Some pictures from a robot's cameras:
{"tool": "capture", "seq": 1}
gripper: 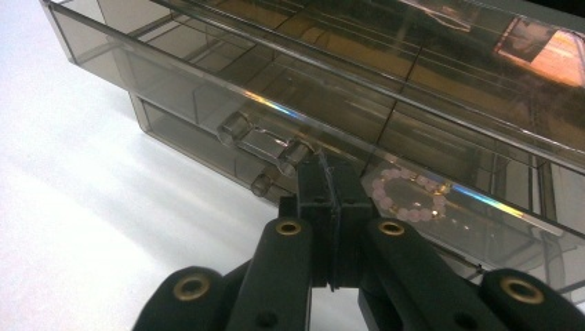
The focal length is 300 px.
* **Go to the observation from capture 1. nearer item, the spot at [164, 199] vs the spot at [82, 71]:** the spot at [164, 199]
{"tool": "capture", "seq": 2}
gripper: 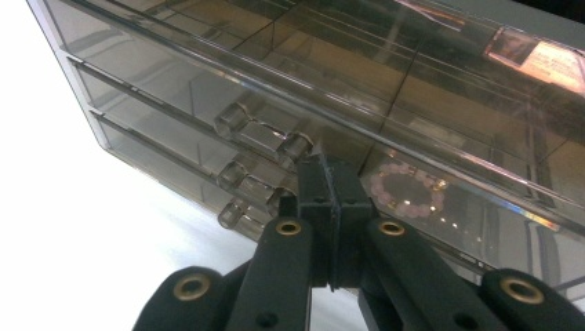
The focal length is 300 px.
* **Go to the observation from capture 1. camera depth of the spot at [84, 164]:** 196 mm
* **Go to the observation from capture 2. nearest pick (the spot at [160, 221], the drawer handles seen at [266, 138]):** the drawer handles seen at [266, 138]
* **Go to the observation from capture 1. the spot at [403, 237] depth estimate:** 68 mm
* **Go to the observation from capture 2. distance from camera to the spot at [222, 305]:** 56 mm
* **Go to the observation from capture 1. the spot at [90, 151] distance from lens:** 203 mm
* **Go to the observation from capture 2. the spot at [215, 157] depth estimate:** 141 mm
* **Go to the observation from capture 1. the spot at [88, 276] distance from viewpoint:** 154 mm
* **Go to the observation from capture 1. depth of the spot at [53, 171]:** 190 mm
